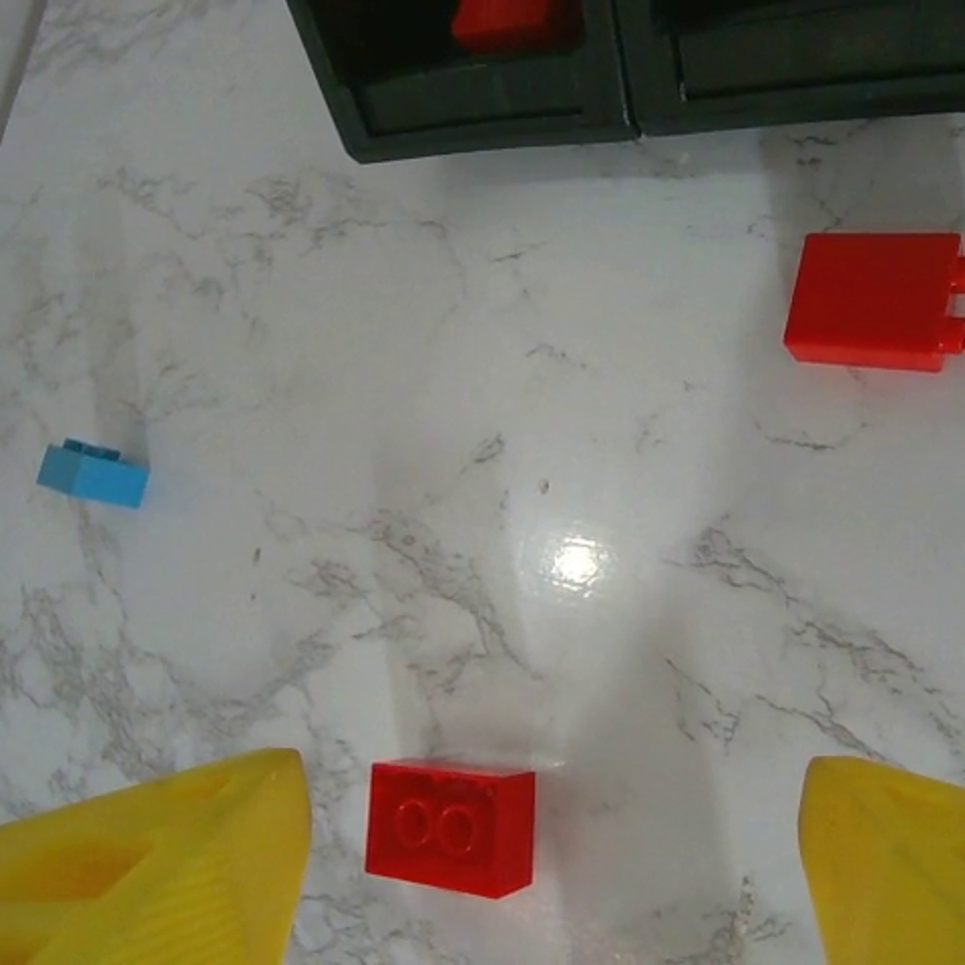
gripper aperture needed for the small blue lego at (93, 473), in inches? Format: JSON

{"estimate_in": 1.0}

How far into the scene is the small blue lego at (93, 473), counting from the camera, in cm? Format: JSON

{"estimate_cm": 34.6}

